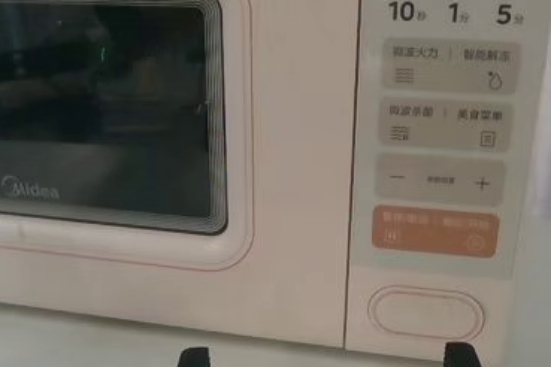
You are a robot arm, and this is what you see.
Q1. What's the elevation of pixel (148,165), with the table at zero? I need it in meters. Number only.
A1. 0.106

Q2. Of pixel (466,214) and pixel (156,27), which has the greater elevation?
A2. pixel (156,27)

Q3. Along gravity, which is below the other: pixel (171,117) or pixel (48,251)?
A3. pixel (48,251)

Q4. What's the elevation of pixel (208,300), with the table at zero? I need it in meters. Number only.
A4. 0.033

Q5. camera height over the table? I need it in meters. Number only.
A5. 0.214

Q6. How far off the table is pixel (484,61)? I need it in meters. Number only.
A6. 0.170

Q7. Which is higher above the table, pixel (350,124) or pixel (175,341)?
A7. pixel (350,124)

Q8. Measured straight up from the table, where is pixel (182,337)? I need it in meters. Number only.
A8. 0.000

